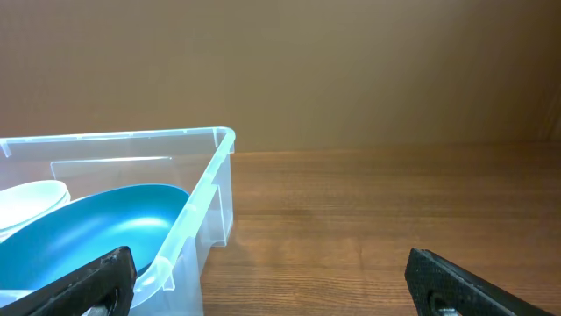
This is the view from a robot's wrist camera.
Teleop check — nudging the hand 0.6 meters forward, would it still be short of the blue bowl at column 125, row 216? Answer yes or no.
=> No.
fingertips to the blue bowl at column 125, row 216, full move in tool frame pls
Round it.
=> Left: 8 inches, down: 6 inches, forward: 9 inches.
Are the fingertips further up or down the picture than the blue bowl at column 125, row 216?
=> Down.
